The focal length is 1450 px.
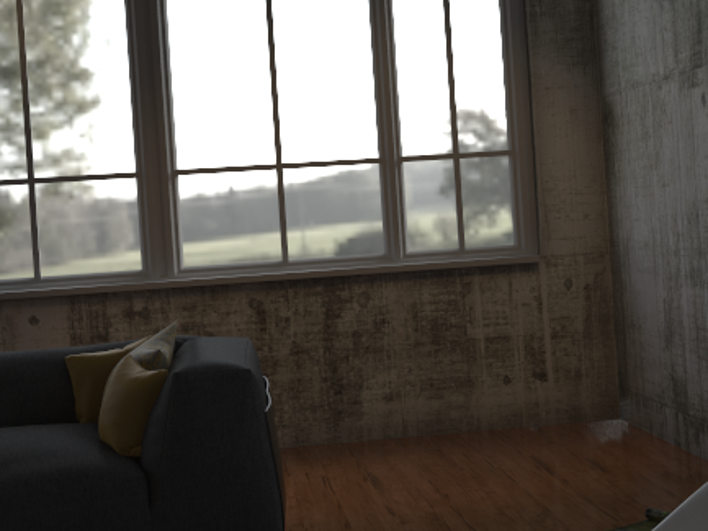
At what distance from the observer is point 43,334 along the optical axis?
314 inches

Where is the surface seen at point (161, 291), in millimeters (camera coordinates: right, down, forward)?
(-1058, 142, 8023)

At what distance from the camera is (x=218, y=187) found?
26.6 feet

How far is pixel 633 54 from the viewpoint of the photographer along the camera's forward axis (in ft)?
24.8

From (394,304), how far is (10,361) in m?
3.01

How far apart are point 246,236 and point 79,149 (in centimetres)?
103

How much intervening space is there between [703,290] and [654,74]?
1191 mm

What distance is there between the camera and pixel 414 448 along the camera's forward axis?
25.6 ft

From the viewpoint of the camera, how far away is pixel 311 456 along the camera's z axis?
25.5 feet

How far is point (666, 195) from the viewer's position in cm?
719

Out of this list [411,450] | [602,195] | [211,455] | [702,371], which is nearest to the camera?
[211,455]

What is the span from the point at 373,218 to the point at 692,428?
2.20 meters

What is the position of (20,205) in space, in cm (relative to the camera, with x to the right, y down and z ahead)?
(-182, -33, 801)

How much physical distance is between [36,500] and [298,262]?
12.0 ft

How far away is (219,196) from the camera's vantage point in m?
8.11

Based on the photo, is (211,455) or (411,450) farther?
(411,450)

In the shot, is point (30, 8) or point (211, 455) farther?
point (30, 8)

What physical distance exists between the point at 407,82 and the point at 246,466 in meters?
3.96

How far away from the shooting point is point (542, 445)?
7616 millimetres

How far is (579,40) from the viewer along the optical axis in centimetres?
822

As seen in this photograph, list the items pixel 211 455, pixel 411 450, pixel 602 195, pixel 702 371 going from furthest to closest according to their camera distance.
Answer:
pixel 602 195 → pixel 411 450 → pixel 702 371 → pixel 211 455

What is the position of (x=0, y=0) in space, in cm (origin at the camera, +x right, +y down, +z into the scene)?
(-193, -145, 795)
